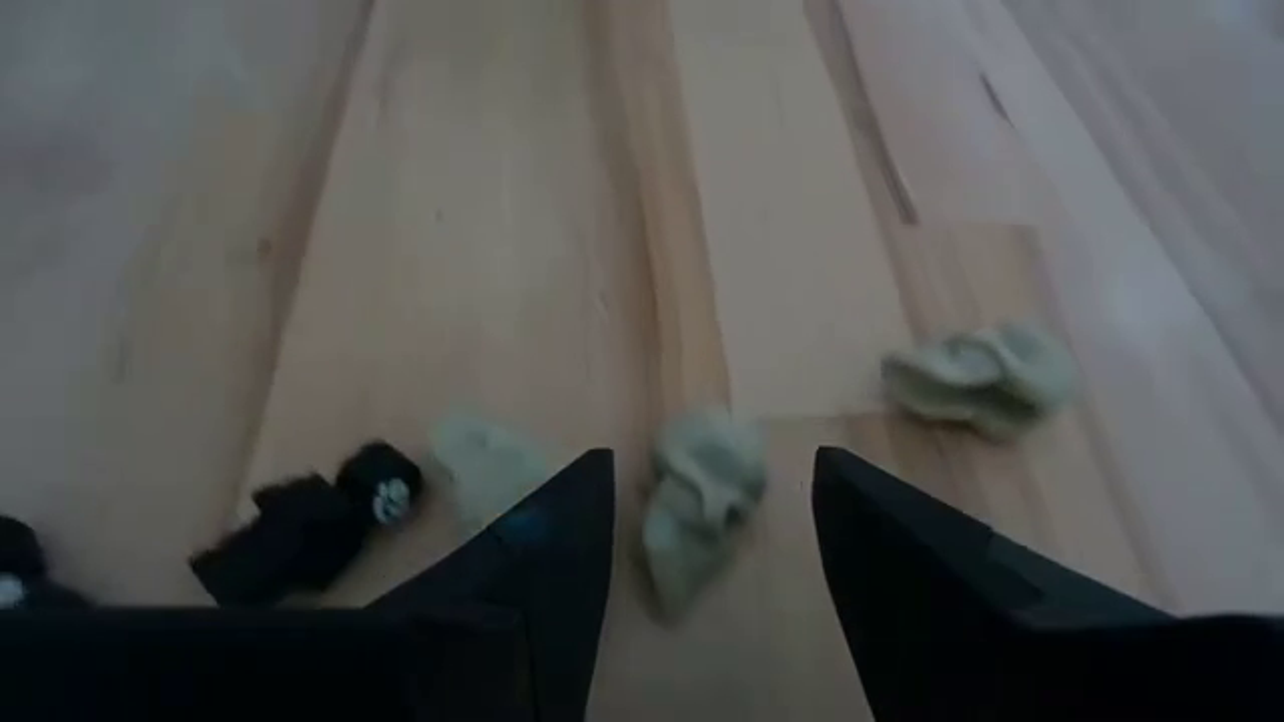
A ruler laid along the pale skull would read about 3 centimetres.
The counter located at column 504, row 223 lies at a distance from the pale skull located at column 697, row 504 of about 9 centimetres.
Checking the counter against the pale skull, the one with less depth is the pale skull.
